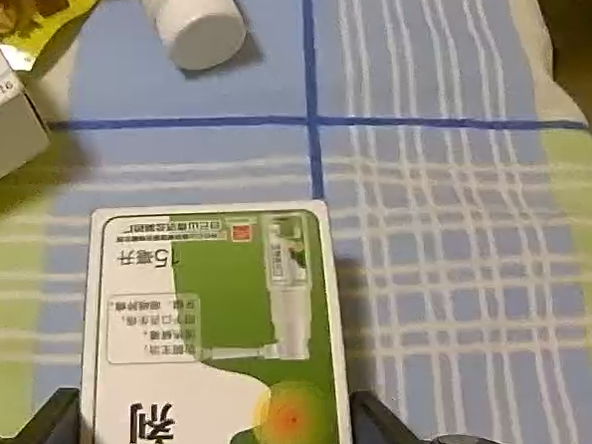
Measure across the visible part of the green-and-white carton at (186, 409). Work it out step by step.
Actual span: about 4.7 cm
Edge pixels: (81, 412), (347, 406)
Span in pixels = sqrt((347 - 81)^2 + (412 - 406)^2) = 266 px
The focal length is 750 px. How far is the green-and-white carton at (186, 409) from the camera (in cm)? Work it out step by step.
Depth = focal length * actual span / span in pixels = 750 * 4.7 / 266 = 13.3 cm
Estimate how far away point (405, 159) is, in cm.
21.4
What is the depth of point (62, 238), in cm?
20.6
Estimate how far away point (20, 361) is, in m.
0.188
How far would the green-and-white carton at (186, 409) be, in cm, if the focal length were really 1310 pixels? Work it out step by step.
Depth = focal length * actual span / span in pixels = 1310 * 4.7 / 266 = 23.1 cm
